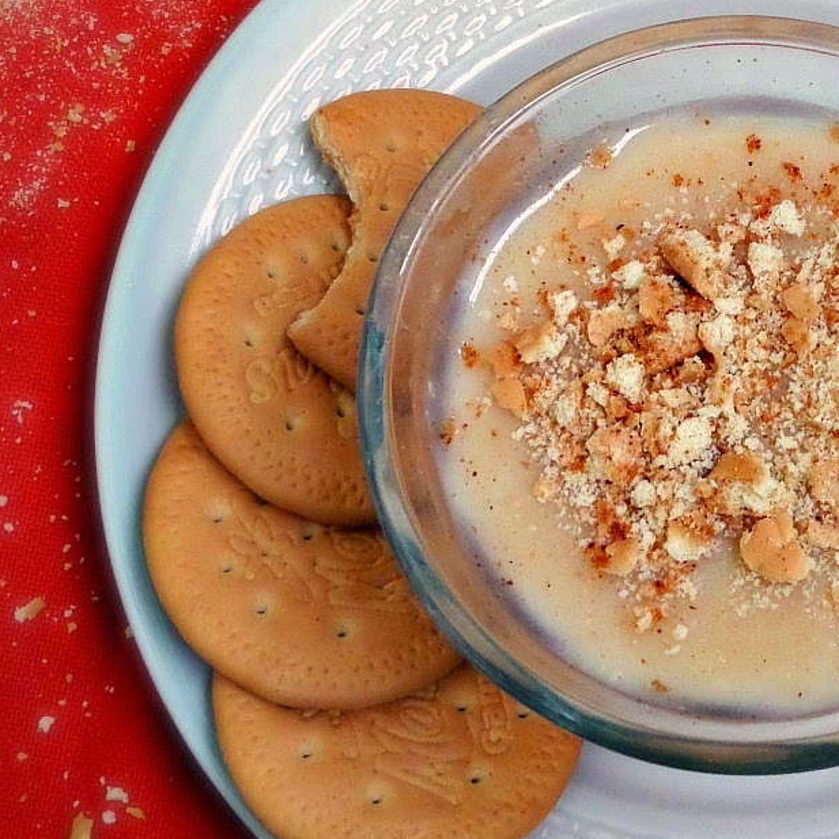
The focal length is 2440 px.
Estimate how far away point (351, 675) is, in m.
0.400
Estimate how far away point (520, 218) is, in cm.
42.1
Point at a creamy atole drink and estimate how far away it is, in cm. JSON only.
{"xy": [754, 409], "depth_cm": 39.7}
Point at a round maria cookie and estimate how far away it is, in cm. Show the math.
Location: (396, 777)
Edge pixels: (225, 764), (567, 781)
Span in the image = √((567 - 225)² + (781 - 764)²) = 342 px
True span ≈ 5.6 cm
Depth = focal length · true span / span in the image = 2440 · 5.6 / 342 = 40.0 cm
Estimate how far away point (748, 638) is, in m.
0.394
